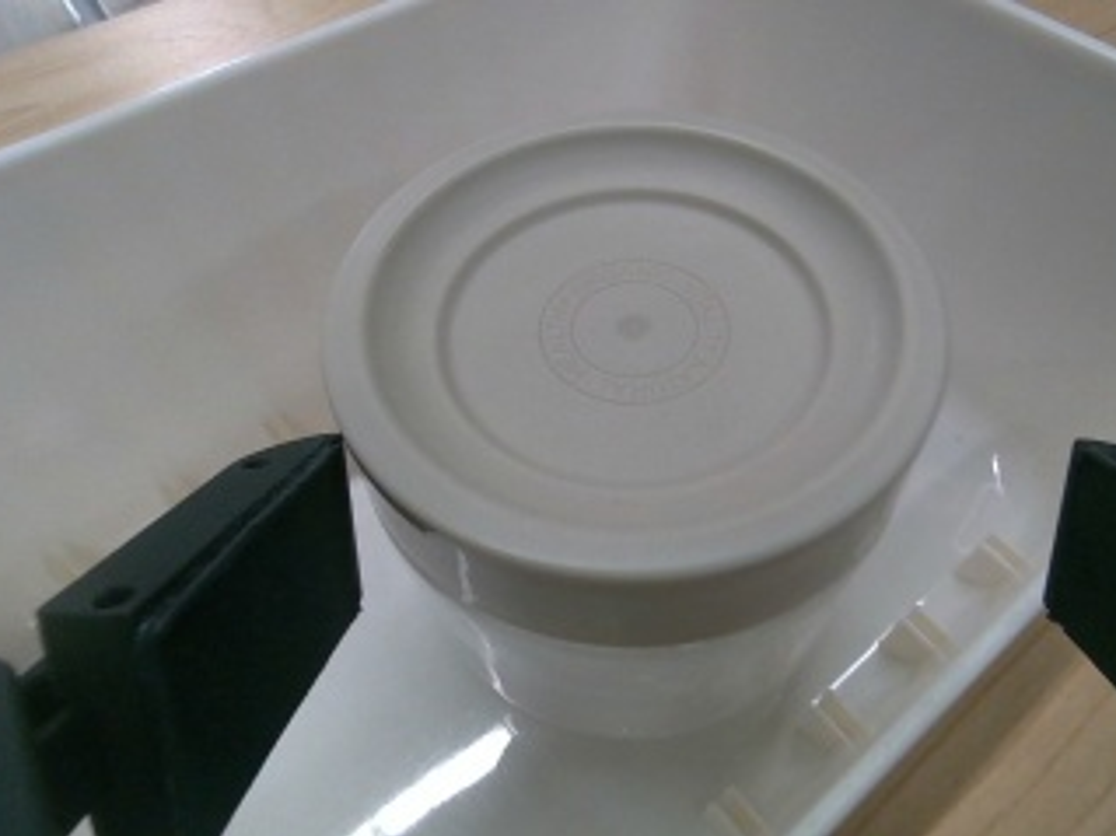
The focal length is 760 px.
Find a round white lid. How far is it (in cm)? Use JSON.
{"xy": [638, 330], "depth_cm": 10.2}
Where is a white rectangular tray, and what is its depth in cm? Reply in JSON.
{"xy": [120, 253], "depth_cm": 13.1}
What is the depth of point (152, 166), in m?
0.13
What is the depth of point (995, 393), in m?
0.18
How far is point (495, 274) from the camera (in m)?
0.11
